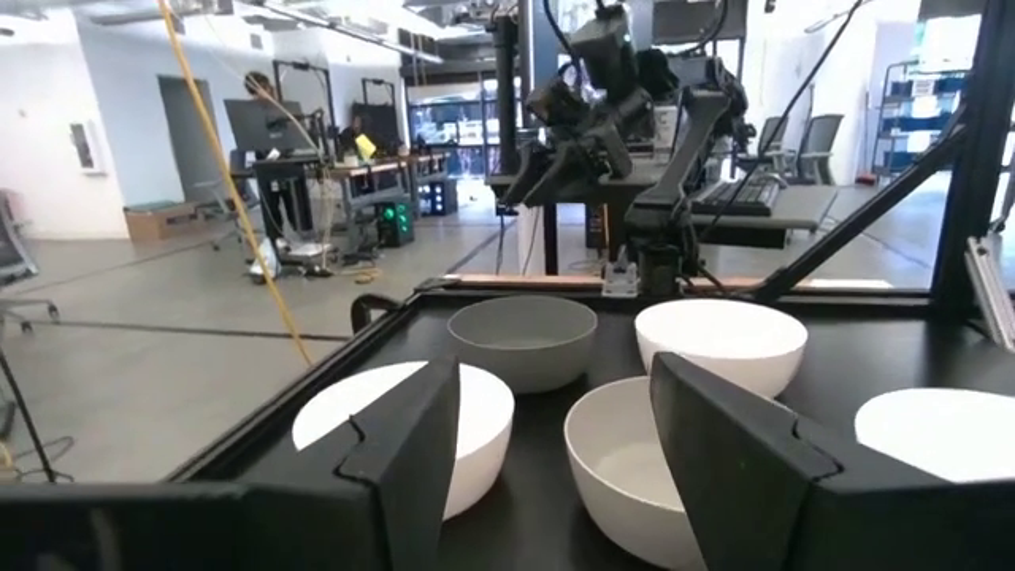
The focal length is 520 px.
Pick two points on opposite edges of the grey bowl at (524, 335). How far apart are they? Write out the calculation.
Real size ≈ 13.5 cm
Opposite edges: (455, 344), (592, 344)
Size in pixels = 592 − 455 = 137 px
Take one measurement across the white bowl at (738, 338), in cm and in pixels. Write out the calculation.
Real size ≈ 15.5 cm
Opposite edges: (634, 323), (802, 359)
Size in pixels = √((802 − 634)² + (359 − 323)²) = 172 px
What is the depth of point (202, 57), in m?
5.087
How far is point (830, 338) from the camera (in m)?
0.602
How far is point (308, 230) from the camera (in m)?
4.623
